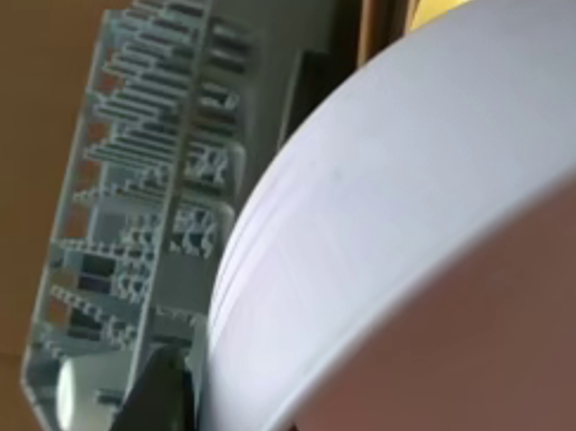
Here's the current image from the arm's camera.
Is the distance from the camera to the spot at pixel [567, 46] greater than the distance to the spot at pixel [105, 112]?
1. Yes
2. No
2. No
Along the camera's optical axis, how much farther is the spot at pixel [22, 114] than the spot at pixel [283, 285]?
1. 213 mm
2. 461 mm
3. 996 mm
3. 996 mm
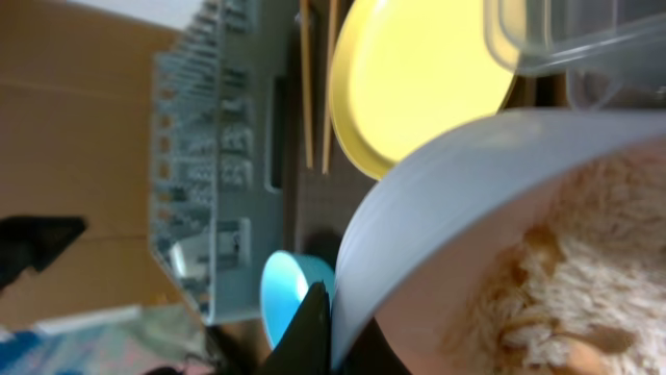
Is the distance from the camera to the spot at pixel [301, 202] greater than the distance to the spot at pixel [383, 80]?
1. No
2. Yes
2. Yes
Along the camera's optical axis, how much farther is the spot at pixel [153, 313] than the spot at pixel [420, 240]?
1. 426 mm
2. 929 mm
2. 929 mm
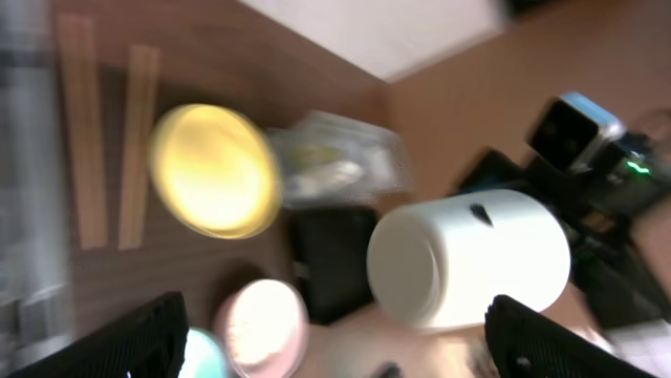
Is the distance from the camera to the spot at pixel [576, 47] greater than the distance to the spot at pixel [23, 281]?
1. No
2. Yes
2. Yes
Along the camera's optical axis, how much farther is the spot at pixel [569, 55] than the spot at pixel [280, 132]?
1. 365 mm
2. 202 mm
2. 202 mm
